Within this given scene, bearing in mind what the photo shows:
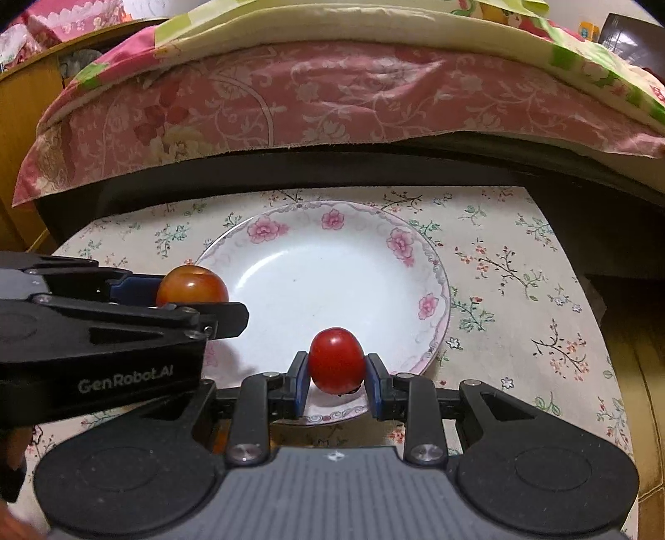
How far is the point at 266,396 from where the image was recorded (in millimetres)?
84

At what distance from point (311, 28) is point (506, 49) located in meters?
0.196

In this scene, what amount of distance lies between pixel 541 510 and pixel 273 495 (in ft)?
0.155

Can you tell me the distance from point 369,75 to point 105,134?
33.2 centimetres

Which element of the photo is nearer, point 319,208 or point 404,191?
point 319,208

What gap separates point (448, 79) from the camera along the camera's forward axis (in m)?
0.228

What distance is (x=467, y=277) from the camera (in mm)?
233

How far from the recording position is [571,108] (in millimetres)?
213

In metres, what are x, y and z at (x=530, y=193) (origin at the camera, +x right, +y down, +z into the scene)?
(0.226, -0.111, 0.294)

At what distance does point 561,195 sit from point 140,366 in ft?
1.368

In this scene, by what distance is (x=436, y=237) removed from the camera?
0.262m

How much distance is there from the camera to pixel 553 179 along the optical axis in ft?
0.918

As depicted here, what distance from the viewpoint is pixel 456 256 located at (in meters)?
0.249

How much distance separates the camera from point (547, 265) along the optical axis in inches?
9.13

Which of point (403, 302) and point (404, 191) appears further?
point (404, 191)

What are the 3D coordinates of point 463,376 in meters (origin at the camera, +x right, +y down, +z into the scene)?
(0.083, 0.056, 0.182)

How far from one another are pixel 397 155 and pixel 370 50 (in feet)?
0.374

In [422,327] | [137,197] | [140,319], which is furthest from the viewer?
[137,197]

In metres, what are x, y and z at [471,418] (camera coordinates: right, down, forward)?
(0.037, 0.035, 0.073)

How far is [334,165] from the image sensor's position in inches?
11.82

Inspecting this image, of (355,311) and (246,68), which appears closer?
(355,311)

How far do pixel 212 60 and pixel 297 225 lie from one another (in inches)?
8.52

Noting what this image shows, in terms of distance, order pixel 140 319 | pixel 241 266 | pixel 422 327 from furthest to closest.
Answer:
pixel 241 266, pixel 422 327, pixel 140 319
